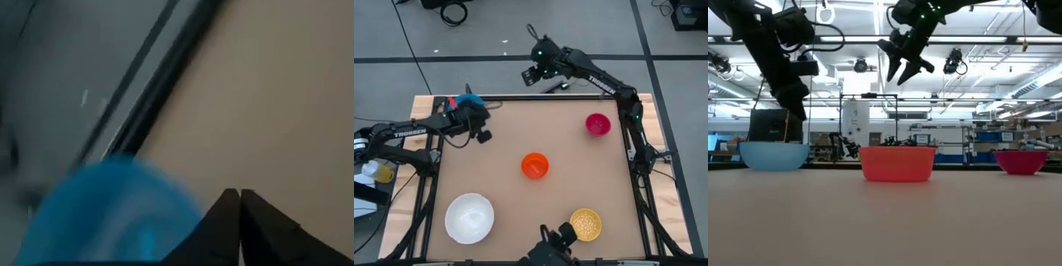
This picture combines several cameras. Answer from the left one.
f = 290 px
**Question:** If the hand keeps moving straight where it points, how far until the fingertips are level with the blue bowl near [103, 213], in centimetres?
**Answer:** 14.5

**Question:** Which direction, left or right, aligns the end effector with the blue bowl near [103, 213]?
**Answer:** left

